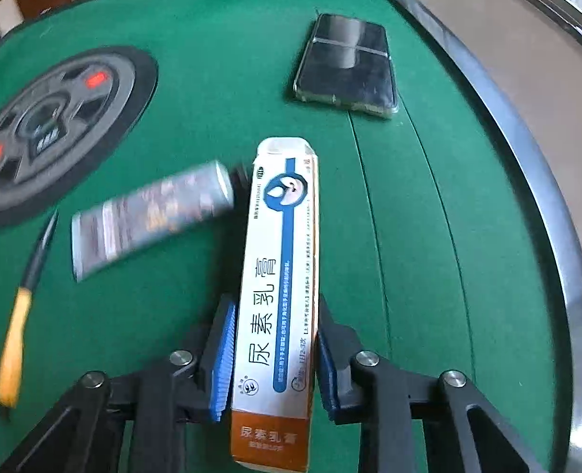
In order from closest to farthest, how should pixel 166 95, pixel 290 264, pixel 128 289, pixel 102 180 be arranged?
1. pixel 290 264
2. pixel 128 289
3. pixel 102 180
4. pixel 166 95

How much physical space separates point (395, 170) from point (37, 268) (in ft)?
0.742

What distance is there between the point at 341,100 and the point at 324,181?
71 millimetres

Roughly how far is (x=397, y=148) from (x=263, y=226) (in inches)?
4.64

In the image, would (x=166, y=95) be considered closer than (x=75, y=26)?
Yes

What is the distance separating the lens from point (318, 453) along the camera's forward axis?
10.5 centimetres

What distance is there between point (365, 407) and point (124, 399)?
65 millimetres

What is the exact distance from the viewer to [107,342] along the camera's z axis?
11.7cm

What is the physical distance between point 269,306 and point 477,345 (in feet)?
0.385

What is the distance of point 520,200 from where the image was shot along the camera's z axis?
6.86 inches

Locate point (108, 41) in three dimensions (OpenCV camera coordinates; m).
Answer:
(-0.212, -0.230, 0.240)

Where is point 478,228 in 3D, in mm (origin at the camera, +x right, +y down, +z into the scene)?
(120, -4, 160)

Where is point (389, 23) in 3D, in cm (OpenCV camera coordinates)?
(13.0, -26.3, 28.2)

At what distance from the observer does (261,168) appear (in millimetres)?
129

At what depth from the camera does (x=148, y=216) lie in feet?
0.442

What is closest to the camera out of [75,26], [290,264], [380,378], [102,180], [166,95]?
[380,378]

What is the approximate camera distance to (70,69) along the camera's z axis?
0.214 metres

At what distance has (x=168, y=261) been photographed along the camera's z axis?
0.455 feet

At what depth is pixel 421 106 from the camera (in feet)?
0.678

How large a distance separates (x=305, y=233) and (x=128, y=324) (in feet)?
0.313

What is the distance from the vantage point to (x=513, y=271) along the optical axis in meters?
0.148

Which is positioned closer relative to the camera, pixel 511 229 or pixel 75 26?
pixel 511 229

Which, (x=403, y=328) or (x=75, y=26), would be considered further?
(x=75, y=26)
